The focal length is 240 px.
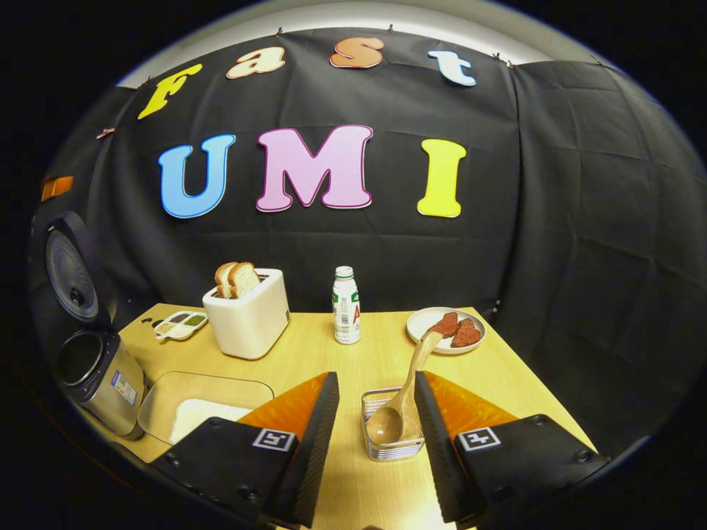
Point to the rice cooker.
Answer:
[97, 368]

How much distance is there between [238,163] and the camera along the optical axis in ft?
2.067

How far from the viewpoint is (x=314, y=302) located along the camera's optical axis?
30.80 inches

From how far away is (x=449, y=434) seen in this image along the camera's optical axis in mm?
65

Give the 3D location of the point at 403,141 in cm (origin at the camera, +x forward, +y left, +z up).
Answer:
(65.9, -15.0, 45.4)

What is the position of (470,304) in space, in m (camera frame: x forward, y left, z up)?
(0.841, -0.457, -0.176)

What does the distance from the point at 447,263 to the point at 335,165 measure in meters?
0.528

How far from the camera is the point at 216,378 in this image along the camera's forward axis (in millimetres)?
373

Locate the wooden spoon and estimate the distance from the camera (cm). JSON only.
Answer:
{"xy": [399, 410], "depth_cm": 21.2}

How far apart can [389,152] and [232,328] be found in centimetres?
69.9

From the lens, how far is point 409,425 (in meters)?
0.200

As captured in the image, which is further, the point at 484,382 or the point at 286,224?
the point at 286,224

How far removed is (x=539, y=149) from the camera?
2.003 feet

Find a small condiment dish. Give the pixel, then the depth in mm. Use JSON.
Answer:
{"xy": [180, 324], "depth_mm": 536}

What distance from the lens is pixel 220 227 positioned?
0.681 metres

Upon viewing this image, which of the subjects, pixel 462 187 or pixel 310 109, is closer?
pixel 310 109

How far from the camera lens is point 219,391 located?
0.337 meters

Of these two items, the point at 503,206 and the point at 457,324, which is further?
the point at 503,206

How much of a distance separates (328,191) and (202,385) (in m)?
0.666

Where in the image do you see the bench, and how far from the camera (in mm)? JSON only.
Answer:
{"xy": [317, 354], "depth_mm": 495}

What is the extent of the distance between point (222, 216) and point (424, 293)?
2.465 ft

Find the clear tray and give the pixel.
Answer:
(199, 404)
